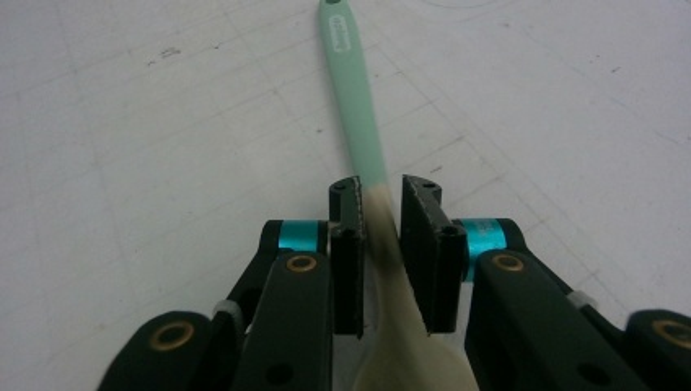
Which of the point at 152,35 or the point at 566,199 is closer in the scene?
the point at 566,199

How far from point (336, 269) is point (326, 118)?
0.076 meters

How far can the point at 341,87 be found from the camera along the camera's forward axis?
0.140 metres

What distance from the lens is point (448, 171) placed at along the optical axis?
0.120 metres

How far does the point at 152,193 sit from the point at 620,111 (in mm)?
171

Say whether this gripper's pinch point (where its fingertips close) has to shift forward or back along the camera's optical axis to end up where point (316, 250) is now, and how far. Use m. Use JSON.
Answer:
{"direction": "back", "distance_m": 0.034}

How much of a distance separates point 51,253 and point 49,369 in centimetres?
3.6

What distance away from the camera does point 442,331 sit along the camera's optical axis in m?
0.076

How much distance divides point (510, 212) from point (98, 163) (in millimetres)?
145

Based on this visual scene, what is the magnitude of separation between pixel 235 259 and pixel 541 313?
3.32 inches

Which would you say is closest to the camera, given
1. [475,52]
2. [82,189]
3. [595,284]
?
[595,284]

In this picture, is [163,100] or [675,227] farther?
[163,100]

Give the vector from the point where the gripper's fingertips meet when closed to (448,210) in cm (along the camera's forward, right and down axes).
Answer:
(0.1, 2.4, -0.1)

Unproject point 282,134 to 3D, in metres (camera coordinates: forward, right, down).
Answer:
(0.132, -0.023, -0.022)

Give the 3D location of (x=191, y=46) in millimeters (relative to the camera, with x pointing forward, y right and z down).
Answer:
(158, -69, -67)

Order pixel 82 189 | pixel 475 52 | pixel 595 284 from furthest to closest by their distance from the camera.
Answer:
pixel 475 52 → pixel 82 189 → pixel 595 284

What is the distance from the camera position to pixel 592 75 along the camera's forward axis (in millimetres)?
139

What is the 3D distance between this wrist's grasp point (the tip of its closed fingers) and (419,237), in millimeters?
33

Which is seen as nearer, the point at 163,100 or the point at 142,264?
the point at 142,264

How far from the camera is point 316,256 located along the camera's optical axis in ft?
0.222

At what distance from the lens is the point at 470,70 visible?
0.469 ft

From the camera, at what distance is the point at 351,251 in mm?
72

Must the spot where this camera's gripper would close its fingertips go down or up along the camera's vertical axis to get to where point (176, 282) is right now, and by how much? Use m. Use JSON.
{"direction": "down", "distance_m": 0.020}

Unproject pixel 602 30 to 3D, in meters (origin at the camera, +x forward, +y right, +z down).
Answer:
(0.151, 0.111, -0.071)

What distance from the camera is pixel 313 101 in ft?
0.455

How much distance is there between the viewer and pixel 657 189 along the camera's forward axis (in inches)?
4.48
